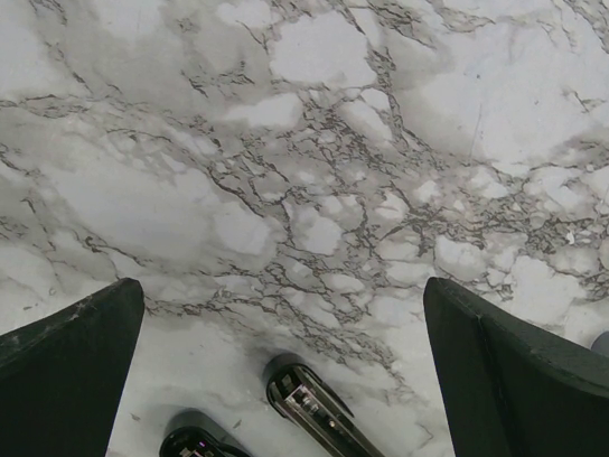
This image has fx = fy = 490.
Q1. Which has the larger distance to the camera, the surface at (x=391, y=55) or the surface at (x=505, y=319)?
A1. the surface at (x=391, y=55)

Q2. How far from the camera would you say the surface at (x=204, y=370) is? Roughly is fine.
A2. approximately 265 mm

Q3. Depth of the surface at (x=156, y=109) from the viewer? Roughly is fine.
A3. approximately 240 mm

